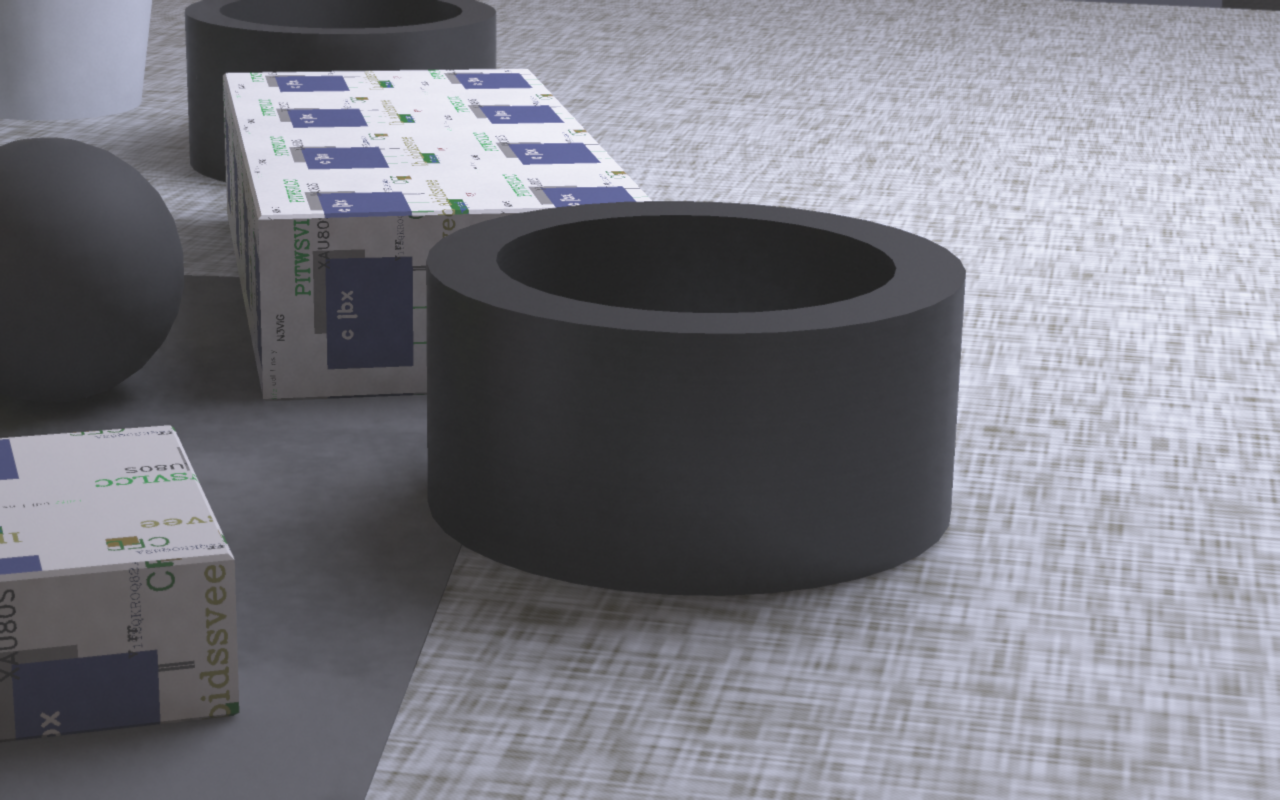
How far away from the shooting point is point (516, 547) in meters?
0.44

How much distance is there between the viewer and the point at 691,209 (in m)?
0.50

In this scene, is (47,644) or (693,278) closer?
(47,644)

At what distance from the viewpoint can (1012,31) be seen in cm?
106.9

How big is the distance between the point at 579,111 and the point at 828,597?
461mm

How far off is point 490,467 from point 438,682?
5.7 cm

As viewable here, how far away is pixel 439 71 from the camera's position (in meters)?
0.69

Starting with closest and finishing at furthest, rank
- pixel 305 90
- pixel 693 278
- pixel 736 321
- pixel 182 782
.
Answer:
pixel 182 782
pixel 736 321
pixel 693 278
pixel 305 90

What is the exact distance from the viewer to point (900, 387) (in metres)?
0.43

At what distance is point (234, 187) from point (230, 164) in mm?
22

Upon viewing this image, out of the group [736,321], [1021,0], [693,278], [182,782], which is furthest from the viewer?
[1021,0]

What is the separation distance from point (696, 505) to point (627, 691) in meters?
0.04

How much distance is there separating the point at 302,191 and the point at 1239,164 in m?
0.38

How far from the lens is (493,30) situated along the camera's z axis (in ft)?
2.49

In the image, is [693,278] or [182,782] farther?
[693,278]

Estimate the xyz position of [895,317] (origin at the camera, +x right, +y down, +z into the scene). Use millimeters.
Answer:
(45, -14, 427)

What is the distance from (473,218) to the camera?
1.732 feet

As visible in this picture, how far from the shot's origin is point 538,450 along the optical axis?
42.9 cm

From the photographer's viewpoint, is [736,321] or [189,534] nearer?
[189,534]

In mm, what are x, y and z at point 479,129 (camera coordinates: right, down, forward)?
(-40, -68, 614)

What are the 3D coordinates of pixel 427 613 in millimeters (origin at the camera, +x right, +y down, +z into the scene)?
(-37, 37, 418)

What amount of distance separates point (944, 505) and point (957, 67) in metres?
0.54

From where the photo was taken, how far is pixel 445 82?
0.68 metres
